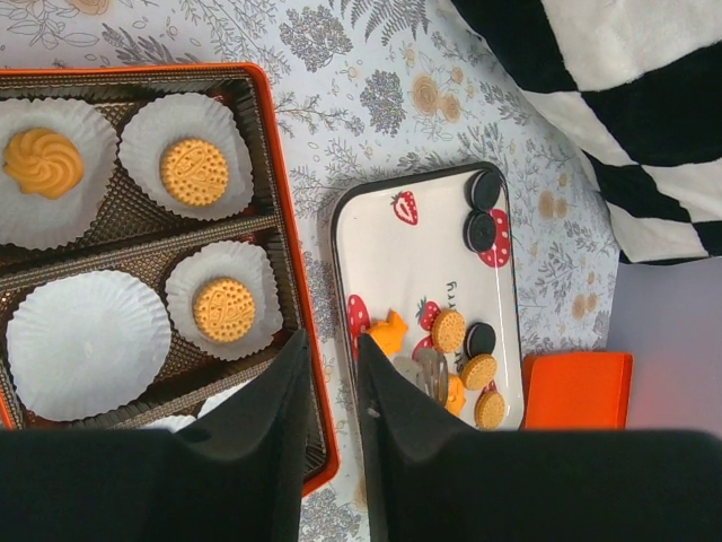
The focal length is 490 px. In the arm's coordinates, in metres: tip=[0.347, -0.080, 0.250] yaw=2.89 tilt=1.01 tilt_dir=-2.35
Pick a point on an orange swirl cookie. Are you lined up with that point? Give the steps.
Orange swirl cookie: at (42, 157)
Where the gripper would land if it went straight down: (130, 289)
Gap right in the image ~ -0.051 m
Gap up in the image ~ 0.081 m
Image right, in the arm's axes = (cos(yaw), sin(yaw)) = (cos(2.89), sin(2.89)) = (-0.969, 0.249)
Image up, in the arm's axes = (-sin(yaw), cos(yaw)) = (-0.249, -0.969)
Move = gap right * image right + gap up * image up = -0.051 * (-0.969, 0.249) + 0.081 * (-0.249, -0.969) = (0.029, -0.091) m
Target = tip + move = (0.347, -0.080) + (0.029, -0.091) = (0.376, -0.171) m
Distance to move = sqrt(0.029**2 + (-0.091)**2) = 0.096 m
Lined up (within 0.02 m)? 0.096 >= 0.02, so no
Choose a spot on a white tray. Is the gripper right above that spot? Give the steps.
White tray: at (404, 262)
Where the gripper would land if it went straight down: (130, 289)
Gap right in the image ~ 0.270 m
Gap up in the image ~ 0.014 m
Image right, in the arm's axes = (cos(yaw), sin(yaw)) = (cos(2.89), sin(2.89)) = (-0.969, 0.249)
Image up, in the arm's axes = (-sin(yaw), cos(yaw)) = (-0.249, -0.969)
Move = gap right * image right + gap up * image up = 0.270 * (-0.969, 0.249) + 0.014 * (-0.249, -0.969) = (-0.265, 0.054) m
Target = tip + move = (0.347, -0.080) + (-0.265, 0.054) = (0.082, -0.026) m
Distance to move = sqrt((-0.265)**2 + 0.054**2) = 0.270 m
Lined up (within 0.02 m)? 0.270 >= 0.02, so no
